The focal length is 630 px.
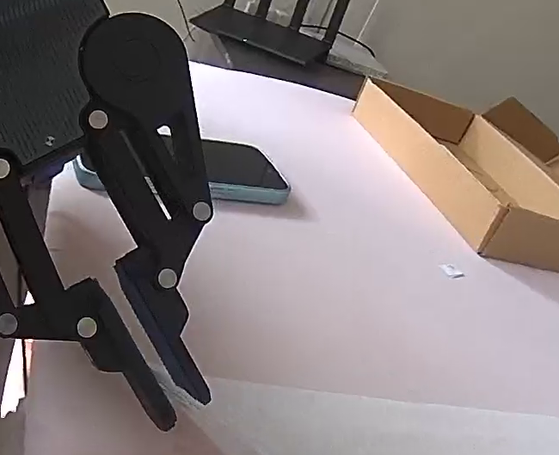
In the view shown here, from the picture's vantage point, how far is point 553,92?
77.54 inches

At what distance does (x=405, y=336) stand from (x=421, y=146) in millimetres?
271

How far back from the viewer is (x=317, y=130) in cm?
62.4

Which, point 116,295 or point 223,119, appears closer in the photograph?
point 116,295

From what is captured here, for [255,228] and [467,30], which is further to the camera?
[467,30]

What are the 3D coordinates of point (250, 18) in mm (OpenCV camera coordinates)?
(-70, -503, 1481)

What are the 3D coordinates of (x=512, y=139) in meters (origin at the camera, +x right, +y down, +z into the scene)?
(0.273, -0.112, 0.727)

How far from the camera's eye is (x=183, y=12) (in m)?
1.60

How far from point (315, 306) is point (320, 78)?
113.3 centimetres

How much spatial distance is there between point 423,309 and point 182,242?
8.65 inches

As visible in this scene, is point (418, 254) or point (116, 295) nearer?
point (116, 295)

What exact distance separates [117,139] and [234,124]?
345 mm

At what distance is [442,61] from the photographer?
1840mm

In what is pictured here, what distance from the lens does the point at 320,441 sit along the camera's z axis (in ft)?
0.88

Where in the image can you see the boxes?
(506,182)

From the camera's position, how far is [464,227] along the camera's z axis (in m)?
0.53

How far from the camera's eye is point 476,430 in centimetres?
31.2

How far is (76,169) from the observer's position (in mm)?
395
